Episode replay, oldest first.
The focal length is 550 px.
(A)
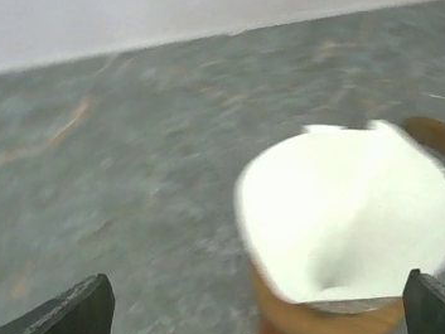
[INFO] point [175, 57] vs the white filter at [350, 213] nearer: The white filter at [350, 213]
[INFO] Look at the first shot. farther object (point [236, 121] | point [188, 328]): Point [236, 121]
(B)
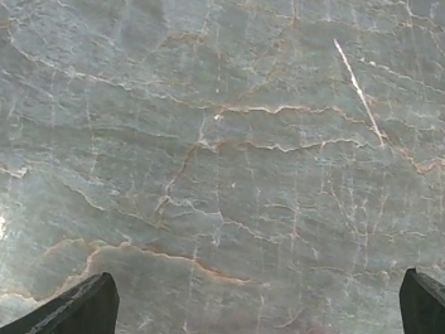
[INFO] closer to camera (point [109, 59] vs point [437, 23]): Point [109, 59]
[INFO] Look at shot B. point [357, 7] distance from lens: 329 mm
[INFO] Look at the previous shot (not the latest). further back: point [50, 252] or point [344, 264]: Point [50, 252]
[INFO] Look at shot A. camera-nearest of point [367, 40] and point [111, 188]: Point [111, 188]
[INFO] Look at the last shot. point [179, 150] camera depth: 288 mm
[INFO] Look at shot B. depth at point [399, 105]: 328 mm
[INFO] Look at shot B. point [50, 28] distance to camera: 280 mm
